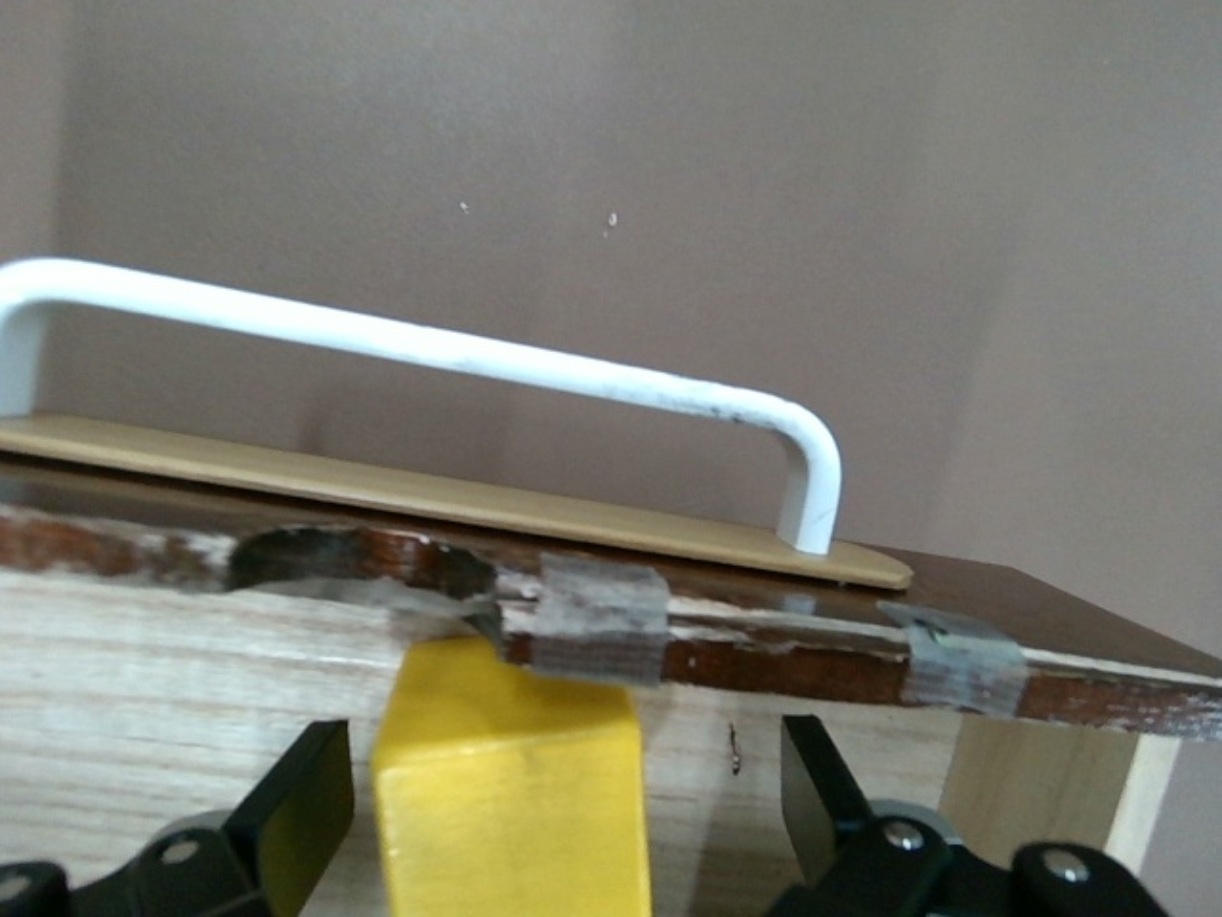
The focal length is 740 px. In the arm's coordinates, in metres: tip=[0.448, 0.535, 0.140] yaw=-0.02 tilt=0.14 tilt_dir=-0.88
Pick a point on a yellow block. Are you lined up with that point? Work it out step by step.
Yellow block: at (506, 768)
Going straight down, the gripper lands at: (567, 730)
Gap right in the image ≈ -0.011 m
Gap up in the image ≈ 0.013 m (measured parallel to the ground, though from here the point appears below the landing spot)
Image right, in the arm's axes = (cos(yaw), sin(yaw)) = (cos(-0.02), sin(-0.02)) = (1.000, -0.020)
Image up, in the arm's axes = (-sin(yaw), cos(yaw)) = (0.020, 1.000)
Move = gap right · image right + gap up · image up = -0.011 · (1.000, -0.020) + 0.013 · (0.020, 1.000) = (-0.011, 0.013) m
Target = tip + move = (0.448, 0.535) + (-0.011, 0.013) = (0.437, 0.548) m
Distance to move = √((-0.011)² + 0.013²) = 0.017 m
Lined up (within 0.02 m)? 0.017 < 0.02, so yes
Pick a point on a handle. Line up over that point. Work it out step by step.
Handle: at (35, 285)
Going straight down, the gripper lands at: (567, 730)
Gap right in the image ≈ -0.089 m
Gap up in the image ≈ 0.097 m
Image right, in the arm's axes = (cos(yaw), sin(yaw)) = (cos(-0.02), sin(-0.02)) = (1.000, -0.020)
Image up, in the arm's axes = (-sin(yaw), cos(yaw)) = (0.020, 1.000)
Move = gap right · image right + gap up · image up = -0.089 · (1.000, -0.020) + 0.097 · (0.020, 1.000) = (-0.087, 0.099) m
Target = tip + move = (0.448, 0.535) + (-0.087, 0.099) = (0.361, 0.634) m
Distance to move = √((-0.087)² + 0.099²) = 0.132 m
Lined up before the move (within 0.02 m)? 0.132 ≥ 0.02, so no
